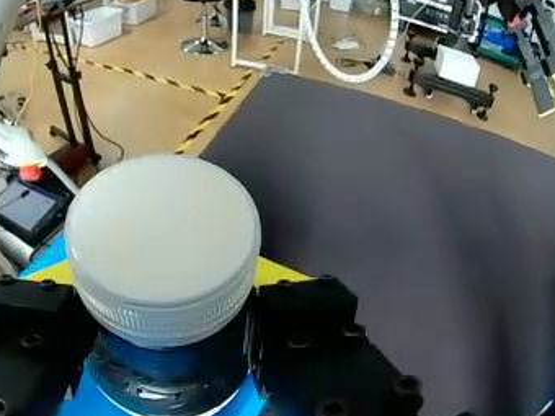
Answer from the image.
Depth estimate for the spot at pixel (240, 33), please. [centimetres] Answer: approx. 251.1 cm
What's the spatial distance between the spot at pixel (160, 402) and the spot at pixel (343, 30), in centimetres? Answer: approx. 338.4 cm
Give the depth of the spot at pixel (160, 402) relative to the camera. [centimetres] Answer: approx. 9.0 cm
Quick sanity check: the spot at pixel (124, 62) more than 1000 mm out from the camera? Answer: yep
